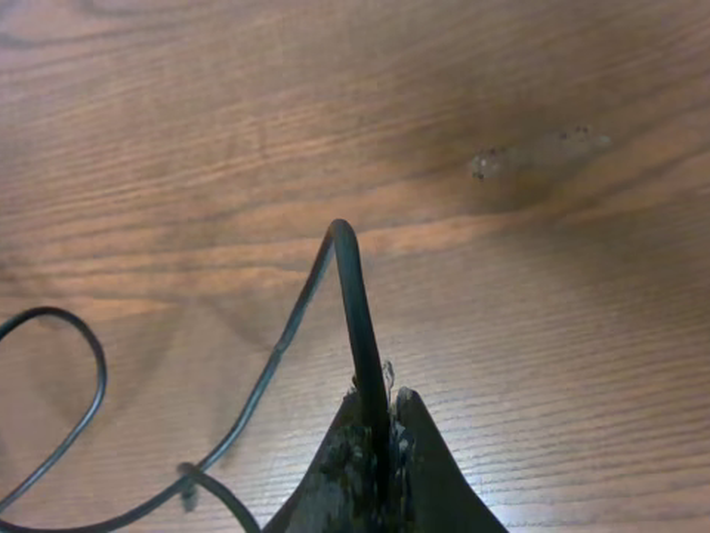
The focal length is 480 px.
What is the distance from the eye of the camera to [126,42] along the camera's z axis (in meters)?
0.356

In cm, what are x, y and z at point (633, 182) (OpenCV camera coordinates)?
(16.1, -4.8, 26.9)

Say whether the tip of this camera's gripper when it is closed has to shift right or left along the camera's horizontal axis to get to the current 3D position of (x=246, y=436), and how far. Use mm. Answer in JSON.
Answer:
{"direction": "left", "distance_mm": 70}

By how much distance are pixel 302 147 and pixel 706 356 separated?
10.41 inches

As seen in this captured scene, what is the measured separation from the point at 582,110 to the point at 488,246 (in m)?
0.099

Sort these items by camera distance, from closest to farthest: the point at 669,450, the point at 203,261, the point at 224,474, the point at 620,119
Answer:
the point at 669,450
the point at 620,119
the point at 224,474
the point at 203,261

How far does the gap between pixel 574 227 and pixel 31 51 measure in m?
0.413

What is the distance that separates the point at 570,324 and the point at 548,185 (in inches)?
3.22

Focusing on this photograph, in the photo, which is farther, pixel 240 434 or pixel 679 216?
pixel 240 434

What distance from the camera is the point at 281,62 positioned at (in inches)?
12.88

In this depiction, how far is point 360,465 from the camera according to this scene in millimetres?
71

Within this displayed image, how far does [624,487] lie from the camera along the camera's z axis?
0.249m

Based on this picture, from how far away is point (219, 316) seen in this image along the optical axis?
1.020 ft

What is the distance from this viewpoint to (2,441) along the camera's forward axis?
332 millimetres

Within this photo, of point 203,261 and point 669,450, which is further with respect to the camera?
point 203,261

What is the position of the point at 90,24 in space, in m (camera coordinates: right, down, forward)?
(-0.198, -0.182, 0.365)

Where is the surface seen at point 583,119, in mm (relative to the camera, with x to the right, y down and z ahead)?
(136, -88, 280)

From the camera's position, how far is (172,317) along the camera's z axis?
318 mm

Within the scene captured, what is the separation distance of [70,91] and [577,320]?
0.384 metres

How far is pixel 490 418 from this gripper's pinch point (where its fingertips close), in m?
0.195

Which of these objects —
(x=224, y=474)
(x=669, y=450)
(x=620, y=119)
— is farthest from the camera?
(x=224, y=474)

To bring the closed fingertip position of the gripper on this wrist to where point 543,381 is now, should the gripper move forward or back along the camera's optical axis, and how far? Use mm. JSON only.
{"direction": "forward", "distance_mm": 170}

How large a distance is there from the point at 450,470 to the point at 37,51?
44.3 cm

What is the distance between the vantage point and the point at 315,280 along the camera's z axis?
30.1 centimetres

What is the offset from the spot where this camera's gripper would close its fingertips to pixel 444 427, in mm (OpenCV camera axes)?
(48, 57, 178)

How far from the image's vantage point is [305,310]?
0.300 meters

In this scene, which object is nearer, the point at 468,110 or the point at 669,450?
the point at 669,450
